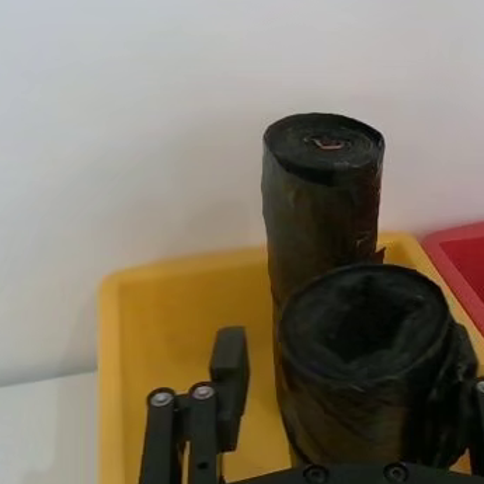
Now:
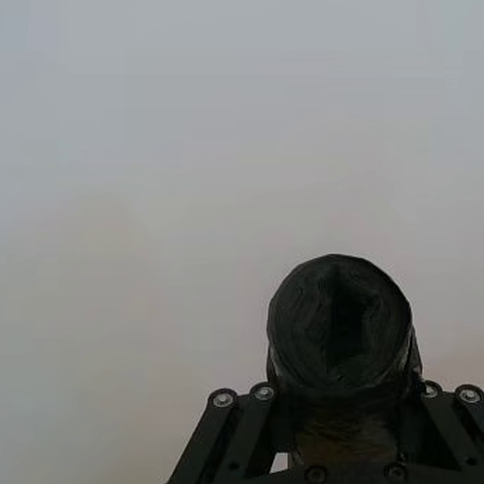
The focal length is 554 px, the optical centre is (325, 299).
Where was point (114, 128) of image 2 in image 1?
out of view
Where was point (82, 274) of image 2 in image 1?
out of view
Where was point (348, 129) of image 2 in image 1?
out of view
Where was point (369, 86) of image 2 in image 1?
out of view
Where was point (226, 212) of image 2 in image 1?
out of view
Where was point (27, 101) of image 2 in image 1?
out of view
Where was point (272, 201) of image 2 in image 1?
out of view
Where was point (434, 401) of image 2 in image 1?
on the gripper
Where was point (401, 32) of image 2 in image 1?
out of view
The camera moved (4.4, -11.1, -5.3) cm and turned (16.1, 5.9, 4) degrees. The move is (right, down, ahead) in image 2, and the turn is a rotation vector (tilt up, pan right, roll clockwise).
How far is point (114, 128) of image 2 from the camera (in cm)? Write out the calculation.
In image 1: out of view, so can't triangulate
Depth: about 24.4 cm
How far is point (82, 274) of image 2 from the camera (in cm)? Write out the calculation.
In image 1: out of view, so can't triangulate
Depth: about 25.5 cm
